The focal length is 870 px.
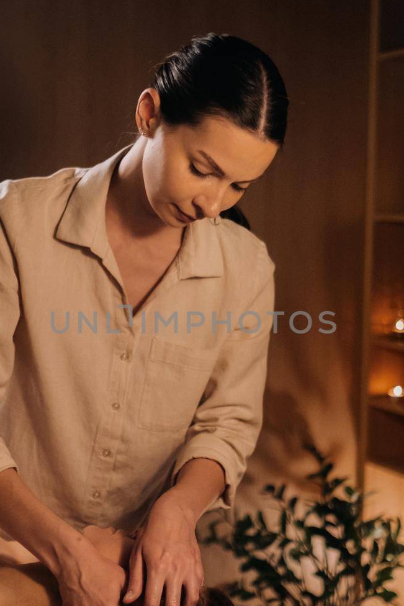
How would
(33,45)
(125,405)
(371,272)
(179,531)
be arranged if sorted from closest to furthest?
(179,531) → (125,405) → (33,45) → (371,272)

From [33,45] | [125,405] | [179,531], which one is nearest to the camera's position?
[179,531]

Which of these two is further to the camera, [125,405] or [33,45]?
[33,45]

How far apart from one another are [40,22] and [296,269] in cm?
118

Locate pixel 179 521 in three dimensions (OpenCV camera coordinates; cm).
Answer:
(-4, 35, 140)

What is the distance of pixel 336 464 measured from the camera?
323 centimetres

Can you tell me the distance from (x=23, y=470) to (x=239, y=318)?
1.69 feet

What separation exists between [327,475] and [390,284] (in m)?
0.73

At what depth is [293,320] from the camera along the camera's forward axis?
311 centimetres

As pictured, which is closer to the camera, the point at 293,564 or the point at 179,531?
the point at 179,531

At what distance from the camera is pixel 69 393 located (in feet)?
5.34

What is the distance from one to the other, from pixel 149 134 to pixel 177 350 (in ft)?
1.37

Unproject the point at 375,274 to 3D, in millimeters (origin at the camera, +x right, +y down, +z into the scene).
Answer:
(609, -99, 3075)

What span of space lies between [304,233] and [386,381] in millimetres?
607

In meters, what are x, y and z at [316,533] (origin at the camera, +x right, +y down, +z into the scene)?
(0.34, 0.69, 2.62)

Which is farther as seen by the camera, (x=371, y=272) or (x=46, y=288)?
(x=371, y=272)

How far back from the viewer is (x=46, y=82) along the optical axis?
8.58 ft

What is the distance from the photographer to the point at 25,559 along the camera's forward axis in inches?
63.2

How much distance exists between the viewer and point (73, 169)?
1722 millimetres

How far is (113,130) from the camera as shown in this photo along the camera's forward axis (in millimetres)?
2722

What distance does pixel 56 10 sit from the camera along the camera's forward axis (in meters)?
2.61

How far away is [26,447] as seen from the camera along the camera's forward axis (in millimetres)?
1669

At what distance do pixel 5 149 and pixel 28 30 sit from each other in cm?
35
